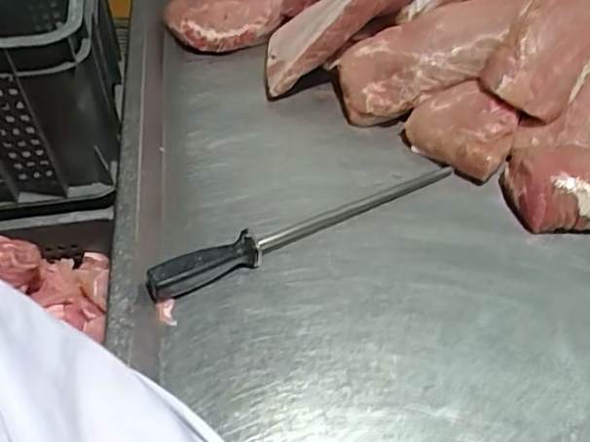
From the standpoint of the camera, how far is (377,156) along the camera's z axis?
0.794 meters

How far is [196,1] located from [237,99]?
0.698 feet

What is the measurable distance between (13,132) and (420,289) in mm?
522

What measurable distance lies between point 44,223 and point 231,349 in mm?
362

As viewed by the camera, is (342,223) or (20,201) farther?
(20,201)

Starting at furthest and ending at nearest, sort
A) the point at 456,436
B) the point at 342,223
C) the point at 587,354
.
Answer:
the point at 342,223
the point at 587,354
the point at 456,436

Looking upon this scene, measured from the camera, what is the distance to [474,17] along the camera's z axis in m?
0.838

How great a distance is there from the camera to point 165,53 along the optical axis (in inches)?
36.24

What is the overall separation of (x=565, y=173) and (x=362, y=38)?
0.352m

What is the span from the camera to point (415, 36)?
859 mm

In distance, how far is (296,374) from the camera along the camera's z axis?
574 mm

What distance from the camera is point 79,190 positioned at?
2.658 feet

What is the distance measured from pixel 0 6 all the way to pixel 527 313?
0.898 metres

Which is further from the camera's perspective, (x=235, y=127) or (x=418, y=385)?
(x=235, y=127)

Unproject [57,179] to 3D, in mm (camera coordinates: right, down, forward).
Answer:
(-322, -56, 793)

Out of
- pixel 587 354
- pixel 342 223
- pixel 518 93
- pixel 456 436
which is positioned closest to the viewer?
pixel 456 436

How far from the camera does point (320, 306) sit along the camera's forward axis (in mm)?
632

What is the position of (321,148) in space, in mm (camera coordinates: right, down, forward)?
(36, -98, 792)

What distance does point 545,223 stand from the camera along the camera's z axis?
71.3 centimetres

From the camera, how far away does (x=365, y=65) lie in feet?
2.755

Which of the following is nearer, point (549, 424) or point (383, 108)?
point (549, 424)

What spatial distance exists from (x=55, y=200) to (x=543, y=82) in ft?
2.215

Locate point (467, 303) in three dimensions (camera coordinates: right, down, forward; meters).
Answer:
(0.189, 0.090, 0.636)
